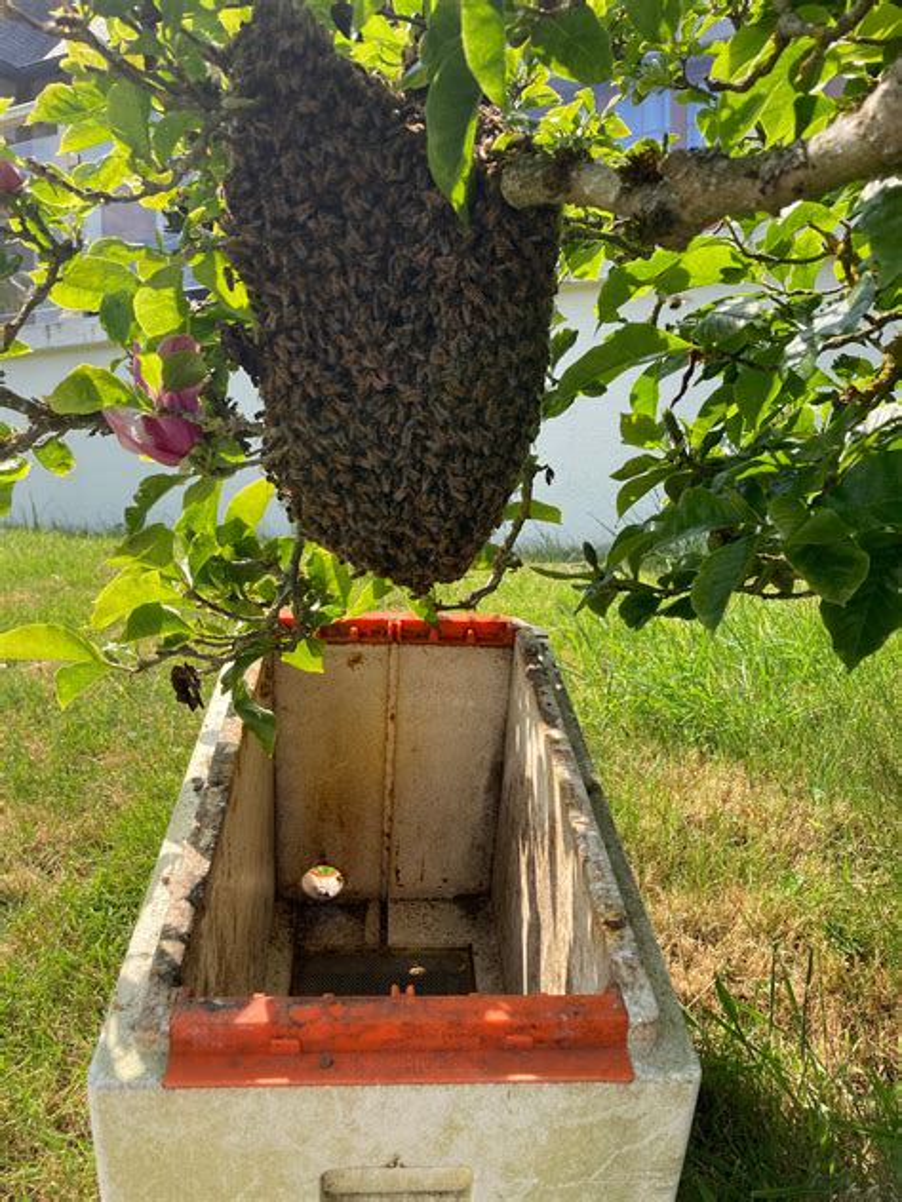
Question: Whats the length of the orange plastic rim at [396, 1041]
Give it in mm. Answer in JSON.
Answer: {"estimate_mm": 249}

